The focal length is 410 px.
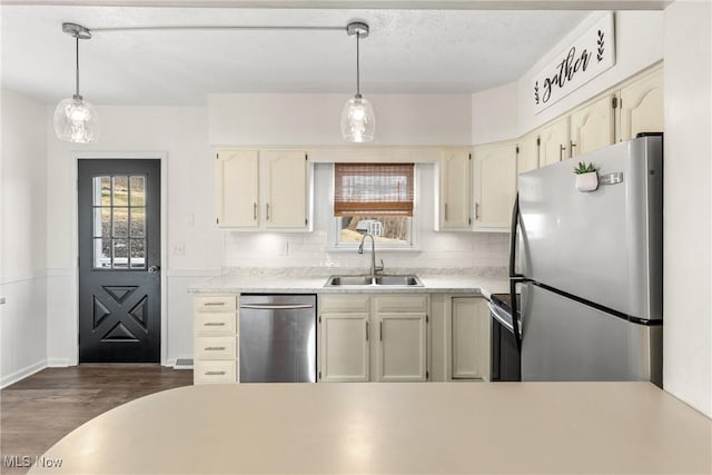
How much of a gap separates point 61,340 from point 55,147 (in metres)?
1.86

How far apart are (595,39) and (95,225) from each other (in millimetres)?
4242

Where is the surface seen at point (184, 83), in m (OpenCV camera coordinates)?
(-1.38, -1.23, 3.29)

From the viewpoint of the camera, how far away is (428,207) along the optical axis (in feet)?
12.5

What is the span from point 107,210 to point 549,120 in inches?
152

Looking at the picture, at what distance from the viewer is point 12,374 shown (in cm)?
357

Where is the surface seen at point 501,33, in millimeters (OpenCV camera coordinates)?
(857, -1202, 2424)

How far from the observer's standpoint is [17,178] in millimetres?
3596

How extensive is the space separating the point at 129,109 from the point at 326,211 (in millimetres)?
2117

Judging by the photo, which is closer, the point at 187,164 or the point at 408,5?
the point at 408,5

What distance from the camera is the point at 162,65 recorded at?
115 inches

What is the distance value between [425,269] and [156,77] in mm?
2737

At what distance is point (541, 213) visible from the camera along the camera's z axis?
164 cm

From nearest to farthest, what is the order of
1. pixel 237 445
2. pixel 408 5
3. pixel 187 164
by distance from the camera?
pixel 237 445, pixel 408 5, pixel 187 164

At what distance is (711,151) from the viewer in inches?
34.2

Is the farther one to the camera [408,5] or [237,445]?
[408,5]

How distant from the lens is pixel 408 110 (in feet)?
11.4

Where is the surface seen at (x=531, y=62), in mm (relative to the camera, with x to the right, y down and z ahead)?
(1211, -1207, 2838)

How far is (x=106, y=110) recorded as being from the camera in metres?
3.89

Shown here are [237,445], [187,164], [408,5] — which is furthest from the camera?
[187,164]

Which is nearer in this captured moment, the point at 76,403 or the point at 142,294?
the point at 76,403

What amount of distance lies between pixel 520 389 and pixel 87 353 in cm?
426

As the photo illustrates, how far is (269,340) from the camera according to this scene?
121 inches
